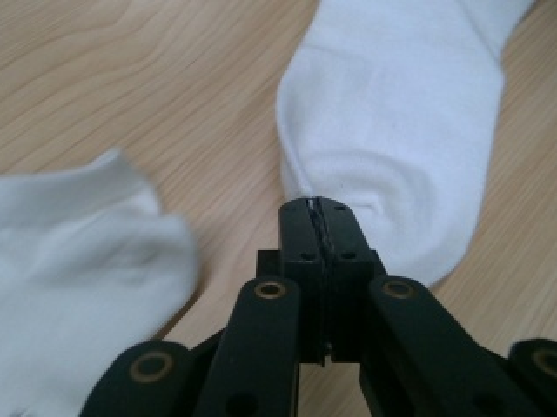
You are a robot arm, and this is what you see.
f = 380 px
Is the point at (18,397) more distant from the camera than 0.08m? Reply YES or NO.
YES
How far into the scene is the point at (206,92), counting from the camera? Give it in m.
0.149m or so.
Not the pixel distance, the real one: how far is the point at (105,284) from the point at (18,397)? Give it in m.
The distance is about 0.039m.
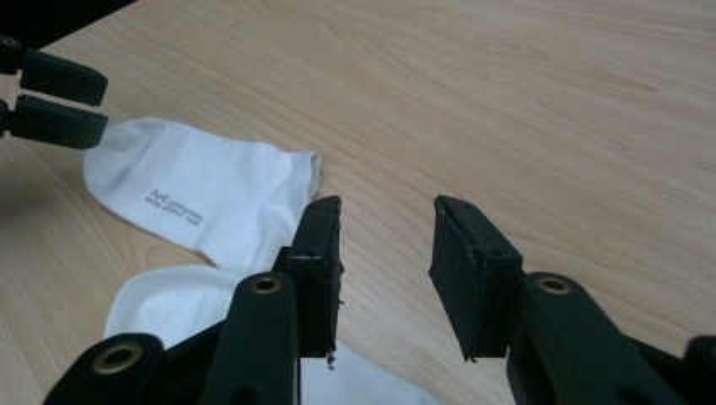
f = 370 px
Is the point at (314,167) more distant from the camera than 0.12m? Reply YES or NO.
YES
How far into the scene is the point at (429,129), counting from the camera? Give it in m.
0.241m or so.
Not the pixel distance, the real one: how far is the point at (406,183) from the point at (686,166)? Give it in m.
The distance is about 0.156m.
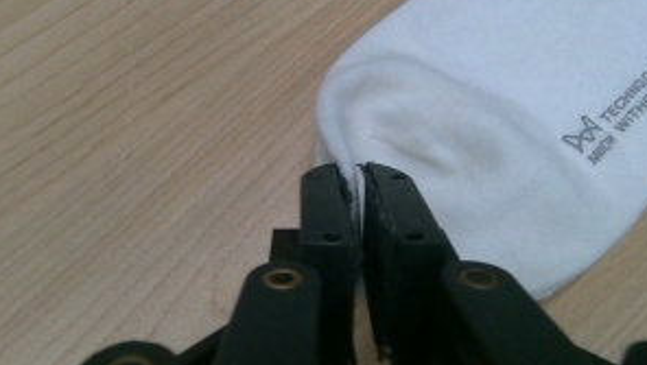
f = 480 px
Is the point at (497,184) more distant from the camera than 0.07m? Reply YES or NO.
YES
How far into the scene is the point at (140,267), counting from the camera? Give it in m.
0.120m or so.
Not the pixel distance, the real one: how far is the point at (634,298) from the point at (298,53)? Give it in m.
The distance is about 0.111m.
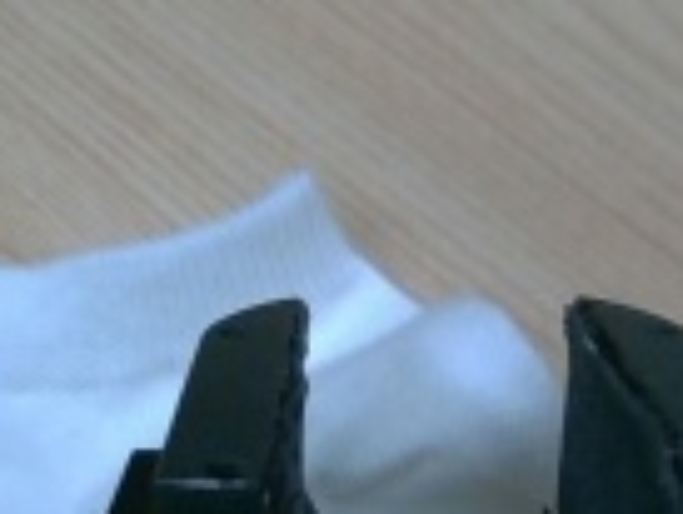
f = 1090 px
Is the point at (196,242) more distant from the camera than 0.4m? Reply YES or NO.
NO
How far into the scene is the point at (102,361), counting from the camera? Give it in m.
0.121m or so.
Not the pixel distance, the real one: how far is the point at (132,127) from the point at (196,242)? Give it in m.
The distance is about 0.029m.
